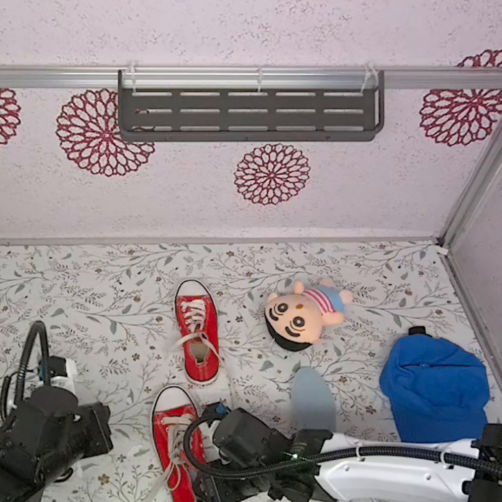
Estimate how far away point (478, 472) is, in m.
0.468
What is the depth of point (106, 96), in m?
0.994
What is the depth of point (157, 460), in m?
0.881
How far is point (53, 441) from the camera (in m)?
0.590
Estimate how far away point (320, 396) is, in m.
0.981
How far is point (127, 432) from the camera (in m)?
0.933
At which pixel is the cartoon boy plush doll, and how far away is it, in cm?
(296, 318), 98.7 cm
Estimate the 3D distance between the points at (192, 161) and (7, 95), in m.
0.396
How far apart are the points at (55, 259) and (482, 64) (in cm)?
96.6
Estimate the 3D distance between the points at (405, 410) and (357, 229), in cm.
50.1
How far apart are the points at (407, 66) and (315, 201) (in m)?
0.347
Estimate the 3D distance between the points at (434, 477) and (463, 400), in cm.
52.5
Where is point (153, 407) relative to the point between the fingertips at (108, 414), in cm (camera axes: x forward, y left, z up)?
12.9, -6.3, -1.9
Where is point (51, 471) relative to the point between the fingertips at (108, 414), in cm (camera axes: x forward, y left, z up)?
-18.6, 4.0, -2.3
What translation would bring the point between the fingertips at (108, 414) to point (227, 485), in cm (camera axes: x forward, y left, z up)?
-5.0, -18.2, -9.1
